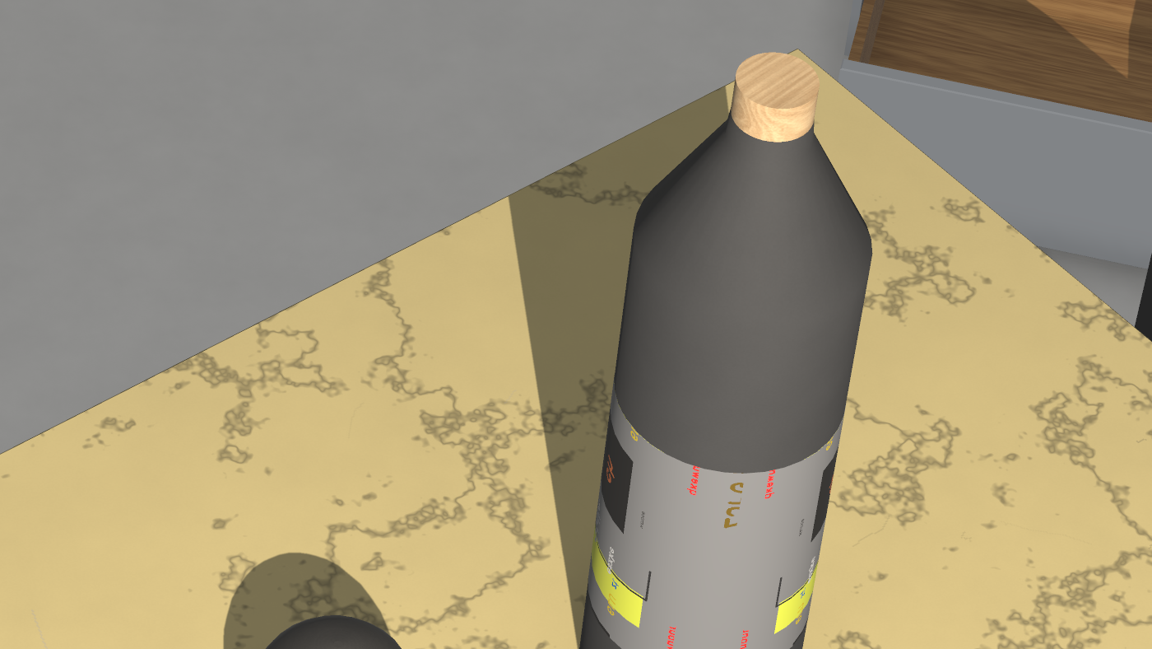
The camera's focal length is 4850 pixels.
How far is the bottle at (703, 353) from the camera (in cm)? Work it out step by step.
True size ≈ 8.7 cm
Edge pixels: (619, 342), (851, 373)
Apparent size = √((851 - 619)² + (373 - 342)²) = 234 px
Depth = focal length · true size / apparent size = 4850 · 8.7 / 234 = 180.3 cm
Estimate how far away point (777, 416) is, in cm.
178.0
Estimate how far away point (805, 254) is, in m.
1.741
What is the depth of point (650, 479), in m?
1.817
